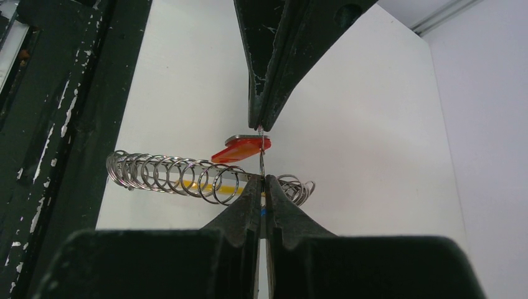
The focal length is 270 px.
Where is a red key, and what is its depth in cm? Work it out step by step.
Location: (241, 150)
Opposite edges: (235, 135), (244, 159)
Size in the image = √((244 - 235)² + (159 - 135)²) = 26 px
Real size ≈ 1.5 cm
Distance = focal length × real size / size in the image = 270 × 1.5 / 26 = 15.6 cm
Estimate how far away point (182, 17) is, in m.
0.332
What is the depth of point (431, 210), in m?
0.531
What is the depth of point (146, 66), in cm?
29.0
